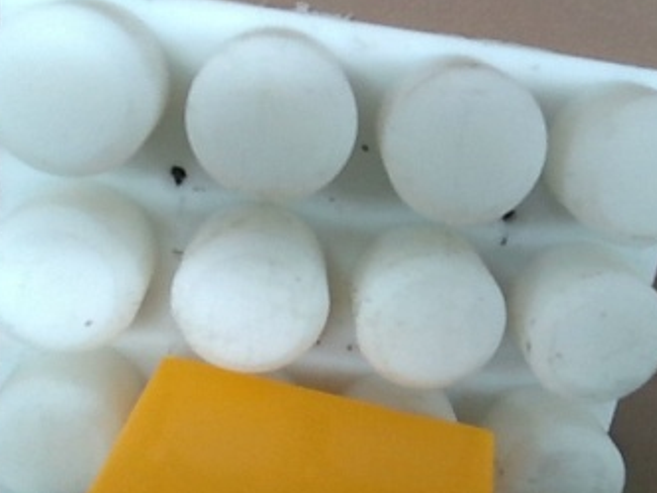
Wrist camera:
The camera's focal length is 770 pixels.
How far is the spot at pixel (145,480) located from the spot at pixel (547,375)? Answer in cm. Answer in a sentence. The estimated distance from the spot at pixel (547,375) to the spot at pixel (145,480) is 7 centimetres.
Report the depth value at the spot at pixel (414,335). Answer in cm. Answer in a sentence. The estimated depth of the spot at pixel (414,335) from the camera is 14 centimetres.
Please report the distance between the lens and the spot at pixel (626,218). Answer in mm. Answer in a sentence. The z-distance from the camera to the spot at pixel (626,218) is 132 millimetres.
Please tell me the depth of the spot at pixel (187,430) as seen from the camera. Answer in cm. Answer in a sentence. The spot at pixel (187,430) is at a depth of 13 centimetres.
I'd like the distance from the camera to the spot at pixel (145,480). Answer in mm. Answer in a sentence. In this image, the depth of the spot at pixel (145,480) is roughly 118 millimetres.
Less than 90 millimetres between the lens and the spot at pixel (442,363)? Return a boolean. False
